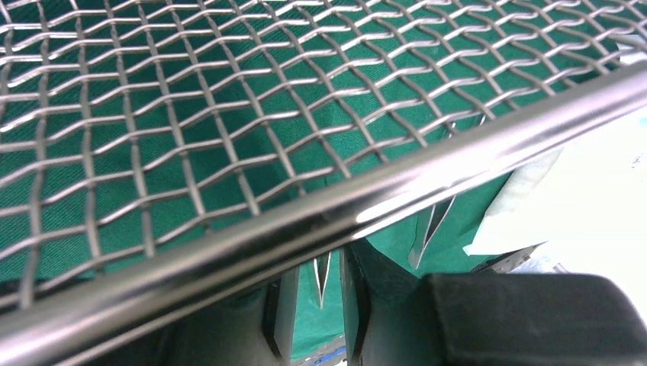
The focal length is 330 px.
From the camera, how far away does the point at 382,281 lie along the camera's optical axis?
3.01 inches

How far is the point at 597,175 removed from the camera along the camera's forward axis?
0.177 metres

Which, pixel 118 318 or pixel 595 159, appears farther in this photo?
pixel 595 159

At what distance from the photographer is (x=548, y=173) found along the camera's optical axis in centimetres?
19.2

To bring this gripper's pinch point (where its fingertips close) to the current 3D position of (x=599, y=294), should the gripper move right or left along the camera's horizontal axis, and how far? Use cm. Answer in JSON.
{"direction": "right", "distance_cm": 3.0}

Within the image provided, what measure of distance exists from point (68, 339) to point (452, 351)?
3.5 centimetres

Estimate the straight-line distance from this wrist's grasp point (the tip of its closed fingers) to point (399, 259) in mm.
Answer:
106

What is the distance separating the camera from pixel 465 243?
0.893ft

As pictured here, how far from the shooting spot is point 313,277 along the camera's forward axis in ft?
0.622

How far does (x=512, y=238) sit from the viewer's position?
236 millimetres

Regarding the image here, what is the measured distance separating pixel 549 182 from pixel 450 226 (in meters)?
0.067

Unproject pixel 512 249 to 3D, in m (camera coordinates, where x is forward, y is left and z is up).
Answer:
(0.245, -0.142, -0.048)

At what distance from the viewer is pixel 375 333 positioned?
0.053 m

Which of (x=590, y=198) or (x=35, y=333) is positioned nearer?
(x=35, y=333)

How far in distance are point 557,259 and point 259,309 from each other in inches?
26.22

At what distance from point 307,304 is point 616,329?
0.658 feet

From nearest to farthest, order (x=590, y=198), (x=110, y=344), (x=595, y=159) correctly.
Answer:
1. (x=110, y=344)
2. (x=595, y=159)
3. (x=590, y=198)

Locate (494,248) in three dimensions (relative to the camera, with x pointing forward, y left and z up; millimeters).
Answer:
(245, -128, -48)

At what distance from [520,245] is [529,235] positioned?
0.039 feet

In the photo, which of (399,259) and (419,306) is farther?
(399,259)

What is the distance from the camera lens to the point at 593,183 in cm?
18.2

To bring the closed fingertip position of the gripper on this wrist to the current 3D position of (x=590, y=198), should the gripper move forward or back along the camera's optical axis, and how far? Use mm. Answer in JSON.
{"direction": "forward", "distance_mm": 44}

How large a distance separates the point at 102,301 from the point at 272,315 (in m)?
0.046

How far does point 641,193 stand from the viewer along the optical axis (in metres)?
0.189

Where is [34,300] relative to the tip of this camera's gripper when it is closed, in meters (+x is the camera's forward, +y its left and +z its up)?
(-0.117, 0.026, 0.006)

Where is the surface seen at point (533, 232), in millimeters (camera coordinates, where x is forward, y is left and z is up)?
(229, -147, -33)

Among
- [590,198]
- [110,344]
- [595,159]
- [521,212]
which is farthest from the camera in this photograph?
[521,212]
